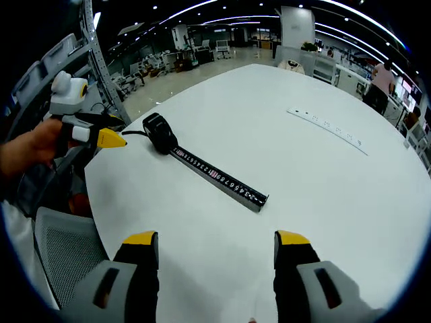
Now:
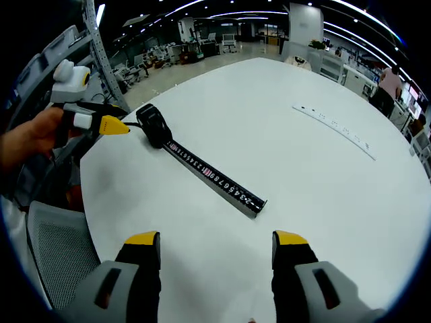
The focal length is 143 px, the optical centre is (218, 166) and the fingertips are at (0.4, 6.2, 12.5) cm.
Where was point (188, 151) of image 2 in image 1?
[194, 156]
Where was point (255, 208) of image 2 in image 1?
[258, 202]
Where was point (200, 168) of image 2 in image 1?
[206, 171]
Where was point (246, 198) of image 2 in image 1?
[250, 195]
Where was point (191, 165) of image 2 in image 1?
[198, 168]
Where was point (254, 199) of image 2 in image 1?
[257, 195]
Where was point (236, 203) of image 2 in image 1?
[242, 200]
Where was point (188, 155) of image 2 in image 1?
[194, 159]
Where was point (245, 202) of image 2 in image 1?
[249, 198]
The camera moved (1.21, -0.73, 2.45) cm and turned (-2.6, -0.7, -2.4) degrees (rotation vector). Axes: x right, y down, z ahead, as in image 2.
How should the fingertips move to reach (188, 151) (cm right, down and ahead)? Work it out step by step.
Match in image 1: (194, 156)
Lens distortion: small
With the camera's turn undone = (194, 156) rotated by (2.6, 0.7, 2.4) degrees = (196, 149)
Shift in x = 196 - 188 = 8 px, too small to triangulate
Depth ≈ 26.0 cm
Right of the camera = (x - centre x) * depth / focal length = (188 - 218) * 26.0 / 143 = -5.5 cm
Down from the camera = (y - centre y) * depth / focal length = (151 - 166) * 26.0 / 143 = -2.7 cm
From the fingertips = (right, down, depth) - fingertips = (-5.5, -2.7, 26.0) - (0.4, 6.2, 12.5) = (-5.9, -8.9, 13.5) cm
Between the fingers? no
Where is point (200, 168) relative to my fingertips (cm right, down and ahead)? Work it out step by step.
Match in image 1: (206, 171)
Lens distortion: small
With the camera's turn undone = (206, 171) rotated by (2.6, 0.7, 2.4) degrees = (208, 164)
Shift in x = 208 - 200 = 8 px, too small to triangulate
Depth ≈ 23.6 cm
Right of the camera = (x - centre x) * depth / focal length = (200 - 218) * 23.6 / 143 = -3.0 cm
Down from the camera = (y - centre y) * depth / focal length = (168 - 166) * 23.6 / 143 = 0.3 cm
From the fingertips = (right, down, depth) - fingertips = (-3.0, 0.3, 23.6) - (0.4, 6.2, 12.5) = (-3.4, -5.9, 11.1) cm
Between the fingers? no
